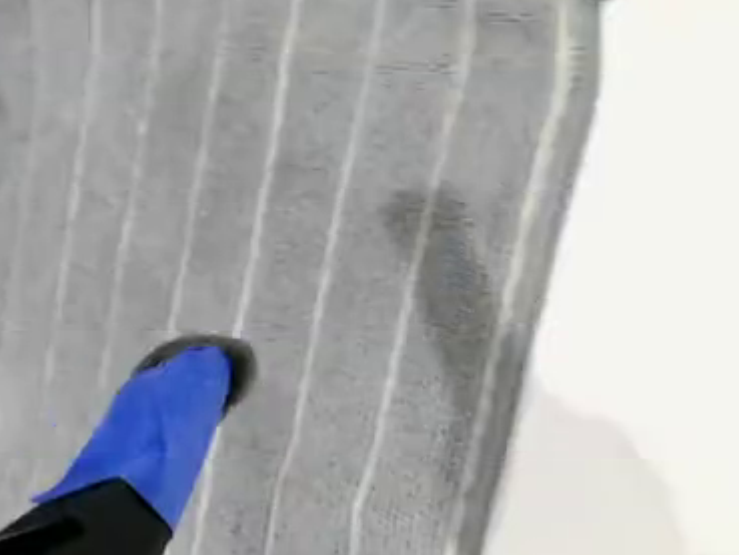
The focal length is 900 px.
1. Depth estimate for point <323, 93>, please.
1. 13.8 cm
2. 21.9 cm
2. 21.9 cm
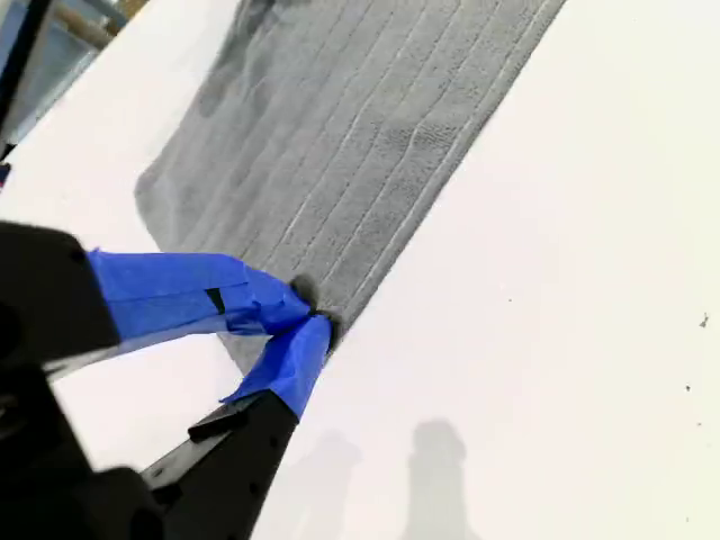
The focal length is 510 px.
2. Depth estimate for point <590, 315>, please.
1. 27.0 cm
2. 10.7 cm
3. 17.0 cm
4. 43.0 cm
3. 17.0 cm
